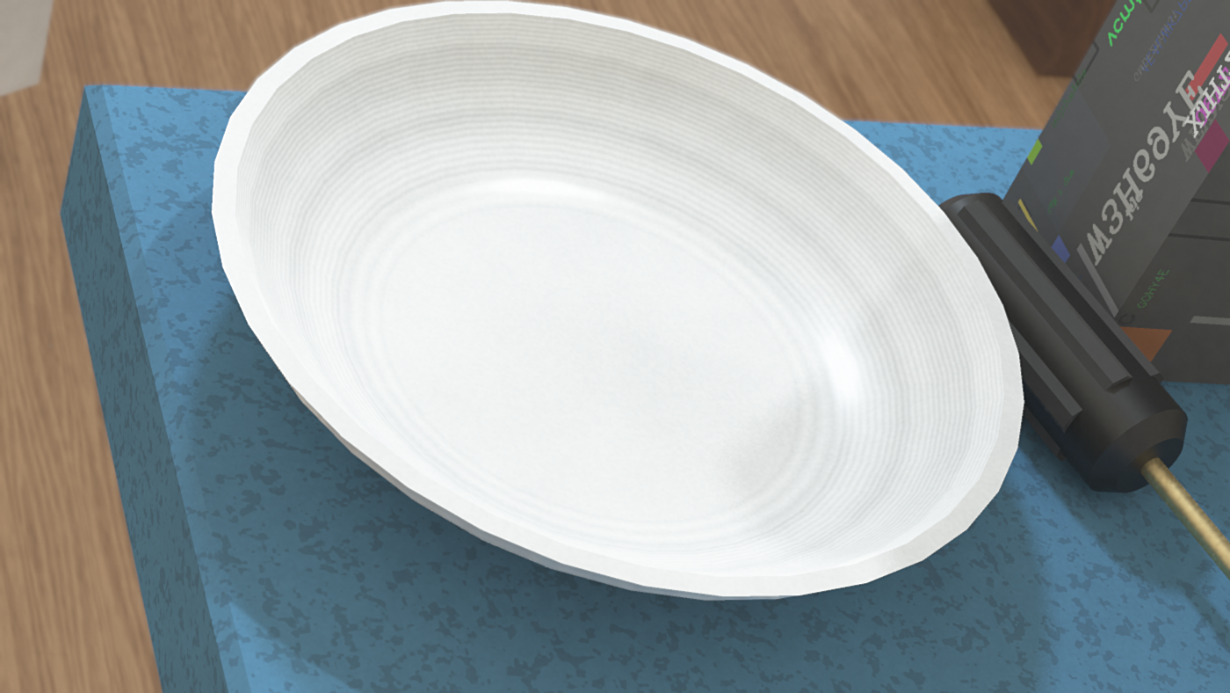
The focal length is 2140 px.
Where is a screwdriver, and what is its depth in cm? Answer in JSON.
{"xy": [1081, 368], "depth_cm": 31.9}
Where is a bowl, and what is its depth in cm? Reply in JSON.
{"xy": [616, 301], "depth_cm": 31.5}
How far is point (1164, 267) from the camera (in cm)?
32.9
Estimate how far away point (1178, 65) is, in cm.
32.3
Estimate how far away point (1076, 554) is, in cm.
31.4
